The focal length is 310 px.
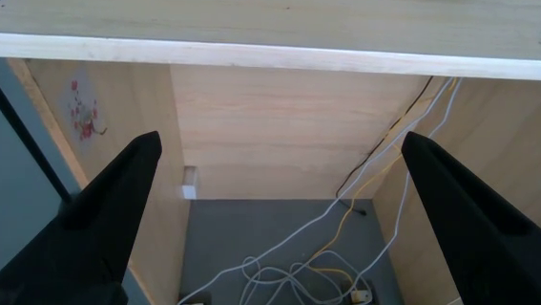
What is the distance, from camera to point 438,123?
0.936 meters

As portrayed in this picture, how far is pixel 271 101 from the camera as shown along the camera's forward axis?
91.6cm

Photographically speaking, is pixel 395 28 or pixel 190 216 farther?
pixel 190 216

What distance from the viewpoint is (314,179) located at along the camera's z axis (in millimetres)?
1211

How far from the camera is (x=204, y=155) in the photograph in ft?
3.468

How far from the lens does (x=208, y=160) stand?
1077mm

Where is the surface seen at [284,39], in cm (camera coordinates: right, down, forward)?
(1.2, -9.3, 26.6)

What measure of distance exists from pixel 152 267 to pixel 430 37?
659 mm

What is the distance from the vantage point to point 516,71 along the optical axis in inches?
11.24

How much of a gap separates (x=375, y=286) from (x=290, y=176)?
0.482m

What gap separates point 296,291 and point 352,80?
0.711 meters

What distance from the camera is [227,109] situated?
922mm

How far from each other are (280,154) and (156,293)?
1.854 ft

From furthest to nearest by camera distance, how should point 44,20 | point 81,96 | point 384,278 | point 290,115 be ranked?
point 384,278, point 290,115, point 81,96, point 44,20

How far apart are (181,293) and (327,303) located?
485mm

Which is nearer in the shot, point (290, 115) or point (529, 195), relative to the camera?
point (529, 195)

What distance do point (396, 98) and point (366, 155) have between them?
251 mm

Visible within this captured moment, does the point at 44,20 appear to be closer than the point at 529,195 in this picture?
Yes

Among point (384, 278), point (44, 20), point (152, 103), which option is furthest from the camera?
point (384, 278)

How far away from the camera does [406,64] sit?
27.0 cm

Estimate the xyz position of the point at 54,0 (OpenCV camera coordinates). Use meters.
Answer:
(-0.179, -0.126, 0.262)

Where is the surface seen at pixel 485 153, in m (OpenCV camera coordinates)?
(0.520, 0.003, 0.791)

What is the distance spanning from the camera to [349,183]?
1241 millimetres
